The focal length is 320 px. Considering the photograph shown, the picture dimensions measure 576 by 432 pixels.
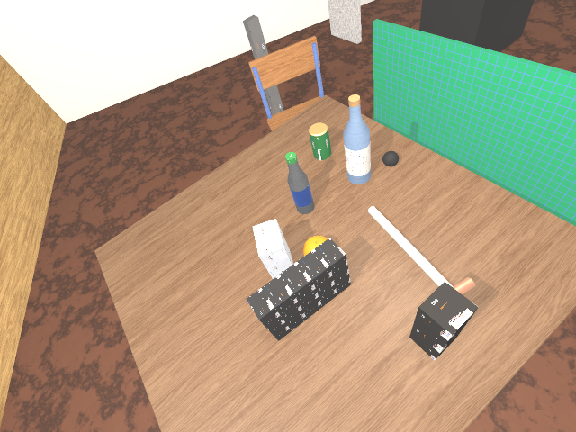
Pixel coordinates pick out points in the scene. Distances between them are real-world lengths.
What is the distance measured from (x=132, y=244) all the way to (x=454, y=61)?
1.314m

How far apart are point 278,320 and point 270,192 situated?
50.4 cm

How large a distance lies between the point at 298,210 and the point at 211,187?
37.4cm

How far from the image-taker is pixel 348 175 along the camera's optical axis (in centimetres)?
104.0

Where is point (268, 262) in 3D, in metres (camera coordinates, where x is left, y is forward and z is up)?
(0.049, 0.802, -0.118)

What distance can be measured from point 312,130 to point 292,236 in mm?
365

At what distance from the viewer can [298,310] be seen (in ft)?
2.479

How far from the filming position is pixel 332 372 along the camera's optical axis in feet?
2.410

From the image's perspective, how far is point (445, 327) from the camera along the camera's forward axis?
0.552 meters

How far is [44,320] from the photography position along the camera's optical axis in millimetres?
2134

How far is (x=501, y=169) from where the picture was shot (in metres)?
1.243

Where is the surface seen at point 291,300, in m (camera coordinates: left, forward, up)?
(-0.007, 0.697, -0.186)

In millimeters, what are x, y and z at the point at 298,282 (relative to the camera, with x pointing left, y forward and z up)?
(-23, 698, -146)

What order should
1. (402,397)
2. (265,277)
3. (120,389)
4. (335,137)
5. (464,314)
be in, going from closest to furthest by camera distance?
(464,314) → (402,397) → (265,277) → (335,137) → (120,389)

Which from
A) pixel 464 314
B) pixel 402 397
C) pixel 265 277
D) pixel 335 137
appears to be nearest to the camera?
pixel 464 314

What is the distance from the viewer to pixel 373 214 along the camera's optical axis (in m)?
0.937

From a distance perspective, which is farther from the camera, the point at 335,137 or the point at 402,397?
the point at 335,137

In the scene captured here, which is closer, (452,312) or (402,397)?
(452,312)

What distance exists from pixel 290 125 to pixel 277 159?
0.196 m

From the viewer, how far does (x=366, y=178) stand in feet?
3.368

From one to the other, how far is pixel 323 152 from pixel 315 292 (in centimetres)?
54.5

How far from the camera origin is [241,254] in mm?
983
